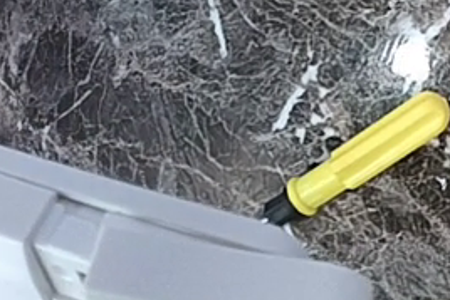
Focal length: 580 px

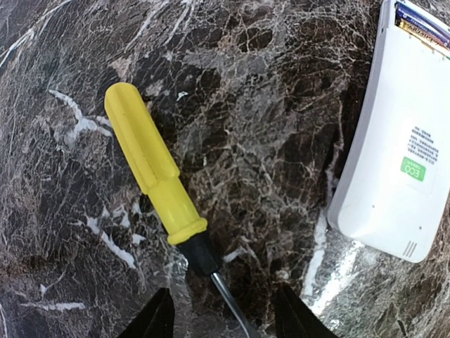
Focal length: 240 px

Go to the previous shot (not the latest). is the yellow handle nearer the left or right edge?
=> Right
